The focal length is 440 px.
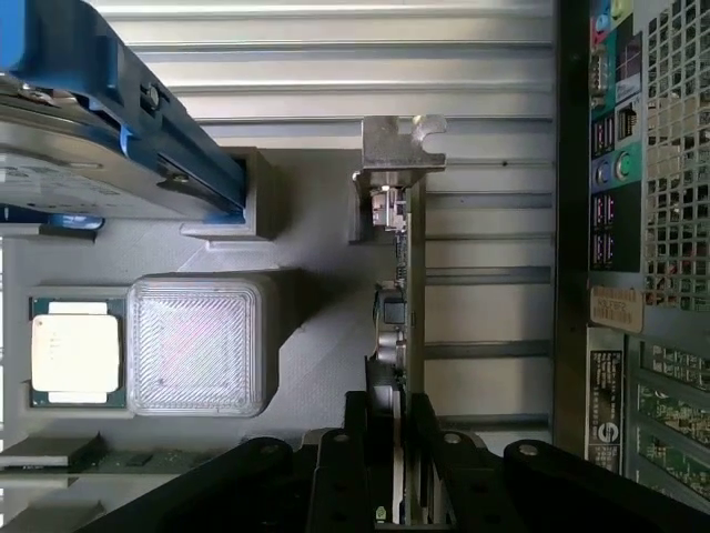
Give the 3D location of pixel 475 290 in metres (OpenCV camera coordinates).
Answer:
(0.064, 0.010, 0.231)

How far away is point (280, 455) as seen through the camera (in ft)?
0.32

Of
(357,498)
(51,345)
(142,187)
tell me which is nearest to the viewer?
(357,498)

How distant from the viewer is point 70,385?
0.21 metres

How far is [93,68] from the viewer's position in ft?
0.25

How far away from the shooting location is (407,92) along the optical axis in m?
0.23

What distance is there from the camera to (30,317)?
0.699ft

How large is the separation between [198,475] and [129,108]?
7.6cm

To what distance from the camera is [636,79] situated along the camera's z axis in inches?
6.96

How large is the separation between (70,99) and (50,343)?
17.1cm

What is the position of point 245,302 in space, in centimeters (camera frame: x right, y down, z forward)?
(-2.1, 0.6, 8.5)

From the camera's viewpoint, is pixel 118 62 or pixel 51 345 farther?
pixel 51 345

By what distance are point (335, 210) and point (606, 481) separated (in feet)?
0.55

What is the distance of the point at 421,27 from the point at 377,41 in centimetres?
2.4

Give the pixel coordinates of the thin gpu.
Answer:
(414, 279)

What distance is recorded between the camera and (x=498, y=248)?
23.0cm

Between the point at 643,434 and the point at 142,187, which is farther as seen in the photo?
the point at 643,434

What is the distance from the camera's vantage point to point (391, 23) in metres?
0.23
